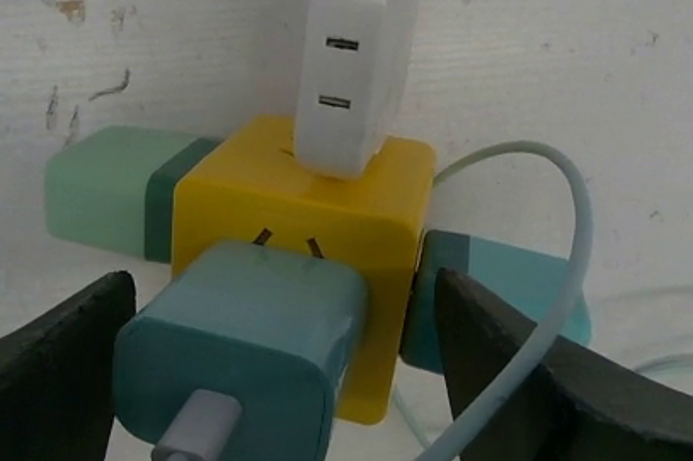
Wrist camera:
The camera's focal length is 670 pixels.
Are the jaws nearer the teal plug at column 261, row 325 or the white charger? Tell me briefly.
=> The nearer one: the teal plug.
